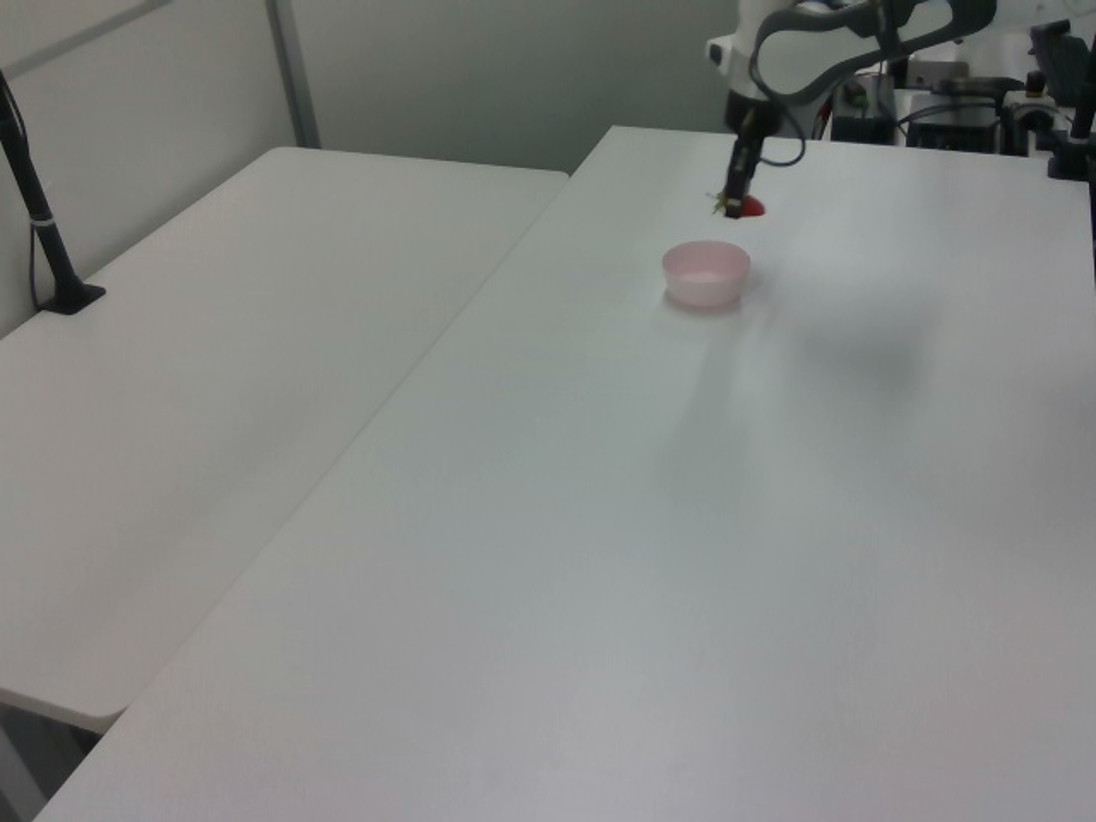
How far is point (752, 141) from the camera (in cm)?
129.7
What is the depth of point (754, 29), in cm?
120.2
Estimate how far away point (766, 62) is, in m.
1.11
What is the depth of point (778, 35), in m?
1.09
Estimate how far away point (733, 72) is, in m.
1.25
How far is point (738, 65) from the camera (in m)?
1.24
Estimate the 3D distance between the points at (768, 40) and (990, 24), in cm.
22.1
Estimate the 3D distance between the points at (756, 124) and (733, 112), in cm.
3.2
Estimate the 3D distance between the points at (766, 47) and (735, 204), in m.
0.29
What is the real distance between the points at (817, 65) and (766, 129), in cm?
20.6
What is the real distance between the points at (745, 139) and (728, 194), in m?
0.07
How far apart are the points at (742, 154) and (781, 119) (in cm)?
6.3
